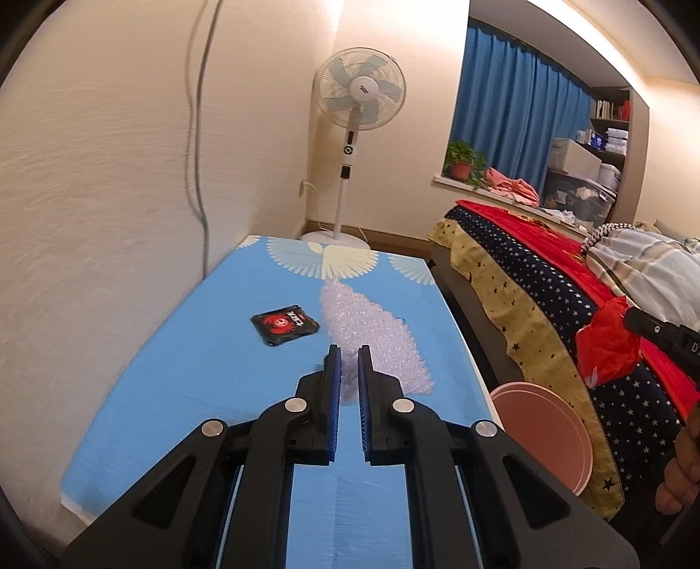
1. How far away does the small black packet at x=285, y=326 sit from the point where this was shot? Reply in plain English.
Along the camera's viewing axis, the small black packet at x=285, y=326 is 381 millimeters out.
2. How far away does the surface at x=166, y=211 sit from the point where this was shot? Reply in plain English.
Along the camera's viewing axis, the surface at x=166, y=211 is 289 millimeters out.
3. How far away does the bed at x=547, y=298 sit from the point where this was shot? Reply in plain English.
Along the camera's viewing axis, the bed at x=547, y=298 is 483 millimeters out.
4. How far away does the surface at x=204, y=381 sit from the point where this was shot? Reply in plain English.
Along the camera's viewing axis, the surface at x=204, y=381 is 266 millimeters out.
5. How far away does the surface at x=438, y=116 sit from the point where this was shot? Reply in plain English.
Along the camera's viewing axis, the surface at x=438, y=116 is 1311 millimeters out.
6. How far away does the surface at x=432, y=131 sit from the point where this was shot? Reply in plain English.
Along the camera's viewing axis, the surface at x=432, y=131 is 1361 millimeters out.
